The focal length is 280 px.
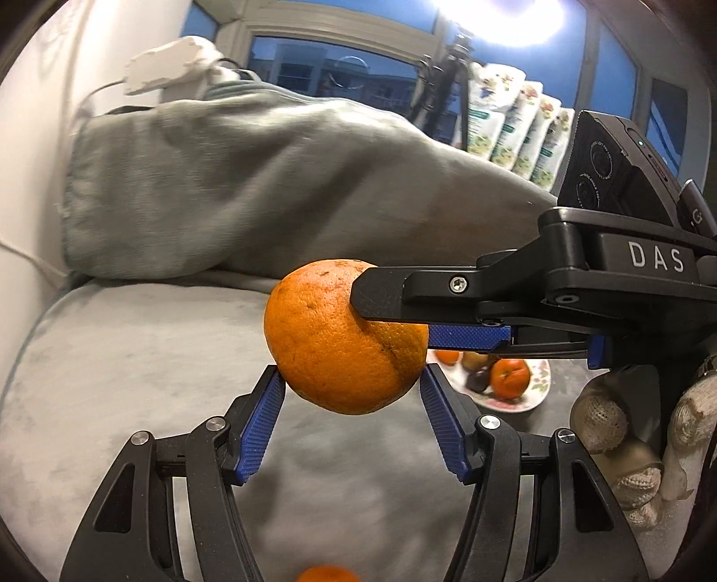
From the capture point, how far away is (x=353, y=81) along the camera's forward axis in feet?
2.541

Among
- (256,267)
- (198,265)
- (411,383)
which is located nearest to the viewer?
(411,383)

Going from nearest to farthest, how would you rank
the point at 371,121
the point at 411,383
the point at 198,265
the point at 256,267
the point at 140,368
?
the point at 411,383
the point at 140,368
the point at 371,121
the point at 198,265
the point at 256,267

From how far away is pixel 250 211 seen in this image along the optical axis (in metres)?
0.232

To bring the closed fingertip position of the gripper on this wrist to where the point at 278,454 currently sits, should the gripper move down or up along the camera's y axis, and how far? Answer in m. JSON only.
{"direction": "down", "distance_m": 0.072}

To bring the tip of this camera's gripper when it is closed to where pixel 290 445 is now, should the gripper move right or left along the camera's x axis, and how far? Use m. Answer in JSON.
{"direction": "left", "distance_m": 0.044}

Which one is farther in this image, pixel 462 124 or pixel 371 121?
pixel 462 124

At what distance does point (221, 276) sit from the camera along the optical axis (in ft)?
0.917

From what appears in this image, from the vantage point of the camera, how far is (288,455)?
0.531 feet

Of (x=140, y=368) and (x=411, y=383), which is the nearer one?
(x=411, y=383)

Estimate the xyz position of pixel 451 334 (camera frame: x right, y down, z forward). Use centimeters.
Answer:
(5.0, 1.9, 13.4)

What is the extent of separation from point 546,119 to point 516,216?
1.053 feet

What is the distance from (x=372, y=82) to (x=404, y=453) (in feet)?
3.573

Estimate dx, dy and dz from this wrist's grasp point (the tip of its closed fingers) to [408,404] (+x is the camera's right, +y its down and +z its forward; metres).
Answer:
(0.047, 0.056, 0.088)

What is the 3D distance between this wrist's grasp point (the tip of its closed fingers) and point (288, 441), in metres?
0.090

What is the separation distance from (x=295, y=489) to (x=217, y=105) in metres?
0.299

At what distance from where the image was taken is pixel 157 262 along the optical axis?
240 millimetres

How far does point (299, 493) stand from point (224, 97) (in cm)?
31.2

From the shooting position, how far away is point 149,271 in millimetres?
242

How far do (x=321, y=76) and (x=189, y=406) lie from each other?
3.431 feet

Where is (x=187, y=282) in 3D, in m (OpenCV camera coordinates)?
(-0.186, -0.017, 0.269)

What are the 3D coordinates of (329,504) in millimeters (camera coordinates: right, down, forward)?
(-15, 133, 139)

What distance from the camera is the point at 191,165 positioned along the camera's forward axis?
202 mm

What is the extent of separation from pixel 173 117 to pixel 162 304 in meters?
0.187

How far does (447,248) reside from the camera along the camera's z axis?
316mm

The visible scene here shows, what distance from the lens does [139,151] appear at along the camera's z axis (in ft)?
0.592

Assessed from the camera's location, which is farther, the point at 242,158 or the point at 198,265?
the point at 198,265
